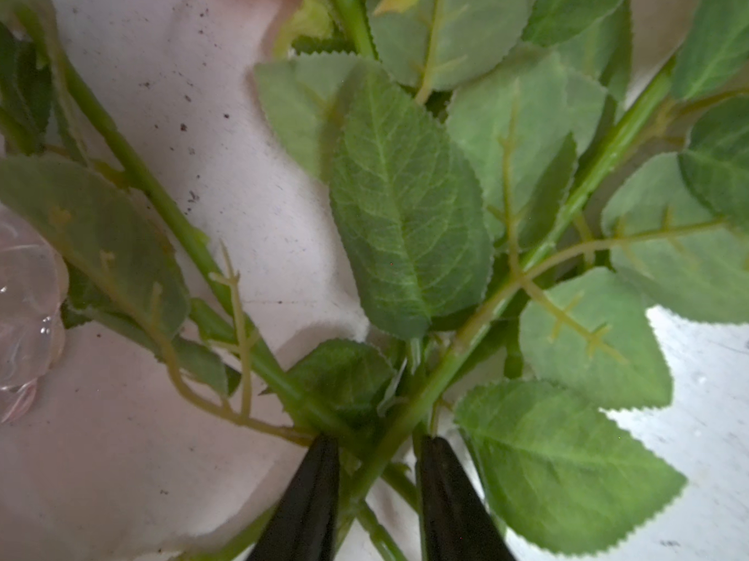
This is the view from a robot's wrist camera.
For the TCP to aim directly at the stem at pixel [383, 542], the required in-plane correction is 0.002 m to the right and 0.037 m down.
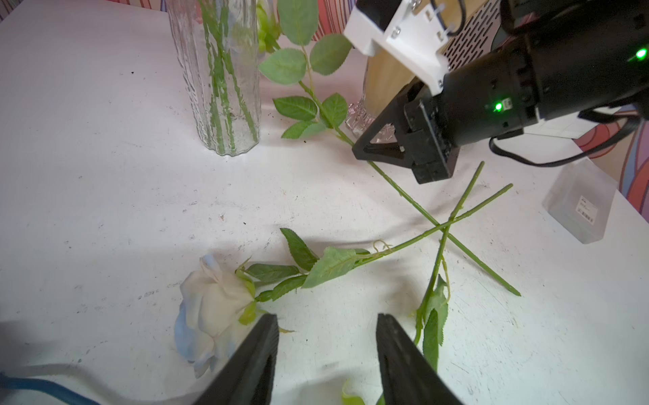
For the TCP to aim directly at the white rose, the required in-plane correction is 0.076 m to the left and 0.053 m down.
